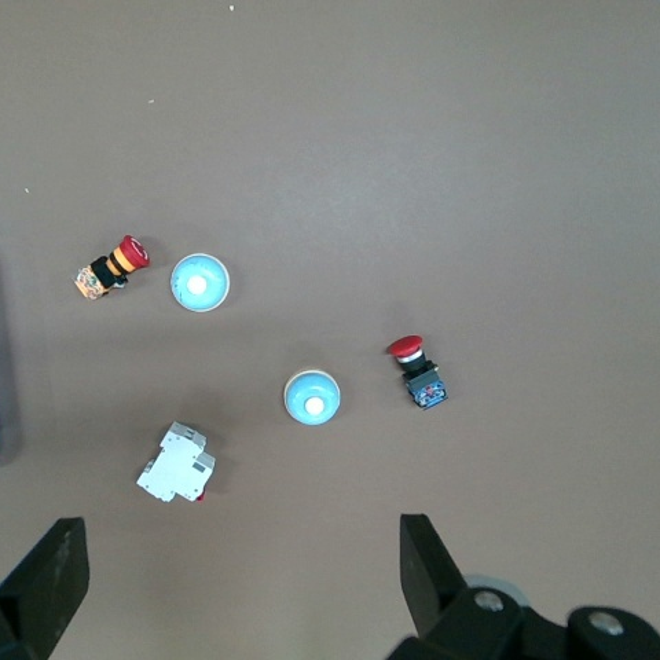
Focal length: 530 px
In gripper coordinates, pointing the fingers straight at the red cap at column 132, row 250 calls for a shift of 13.8 cm left and 9.9 cm up.
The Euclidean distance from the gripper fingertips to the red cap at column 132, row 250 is 44.3 cm.
